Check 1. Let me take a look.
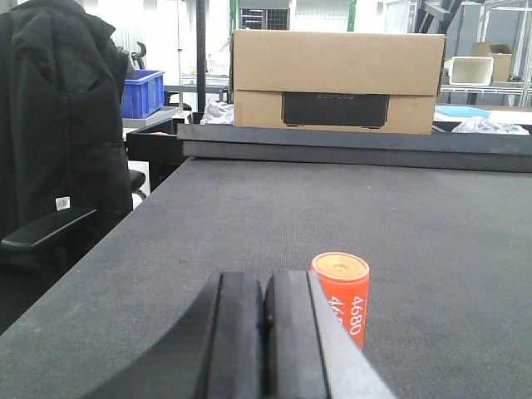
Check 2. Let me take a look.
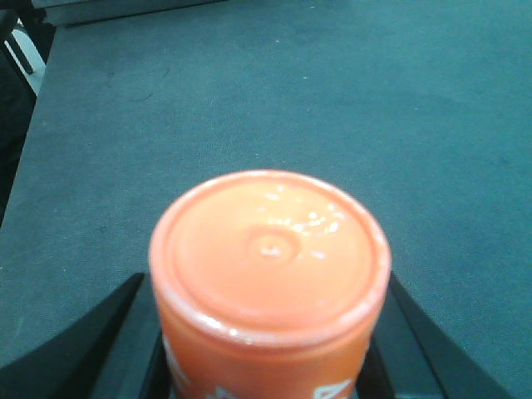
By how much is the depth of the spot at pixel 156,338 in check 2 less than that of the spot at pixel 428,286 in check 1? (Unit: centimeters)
36.2cm
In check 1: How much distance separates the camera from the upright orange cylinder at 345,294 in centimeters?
30.3cm
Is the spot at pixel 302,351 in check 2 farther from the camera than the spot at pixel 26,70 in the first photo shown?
no
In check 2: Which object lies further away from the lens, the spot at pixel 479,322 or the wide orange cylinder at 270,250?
the spot at pixel 479,322
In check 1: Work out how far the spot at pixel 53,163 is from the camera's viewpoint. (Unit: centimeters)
95.8cm
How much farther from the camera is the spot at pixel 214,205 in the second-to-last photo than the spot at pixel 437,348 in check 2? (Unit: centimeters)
59.0cm
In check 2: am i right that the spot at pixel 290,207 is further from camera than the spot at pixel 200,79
no
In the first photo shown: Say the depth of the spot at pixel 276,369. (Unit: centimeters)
7.4cm
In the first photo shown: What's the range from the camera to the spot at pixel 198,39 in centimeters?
170.1cm
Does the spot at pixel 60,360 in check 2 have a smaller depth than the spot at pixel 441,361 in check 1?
yes
